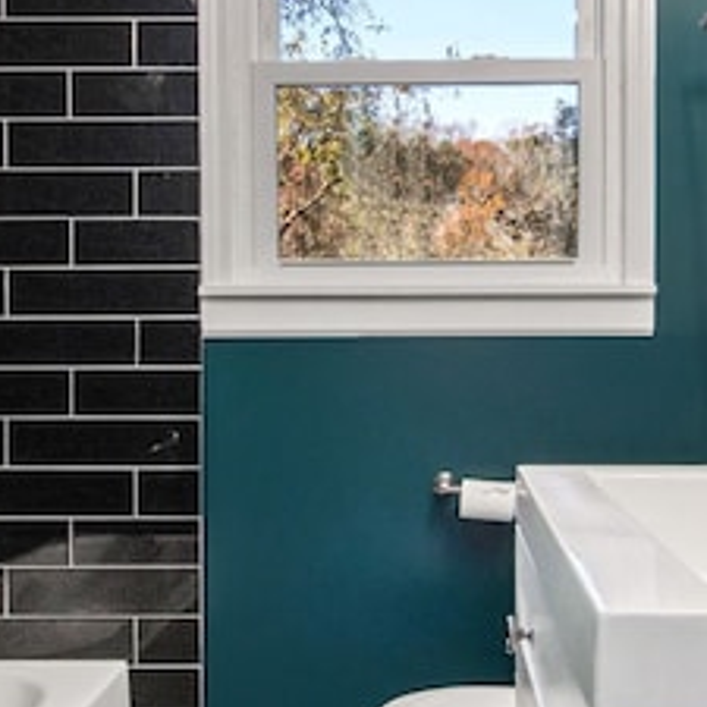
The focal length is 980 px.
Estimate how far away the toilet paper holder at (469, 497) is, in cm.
198.8
